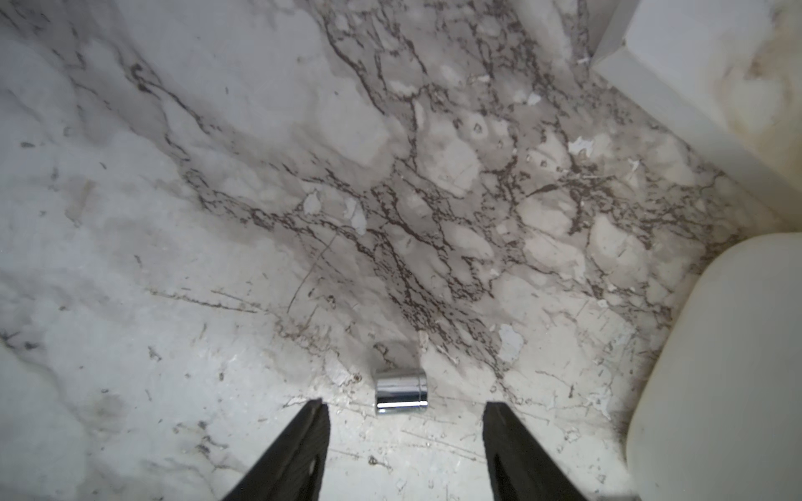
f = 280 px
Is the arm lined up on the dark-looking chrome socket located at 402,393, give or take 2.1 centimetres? Yes.
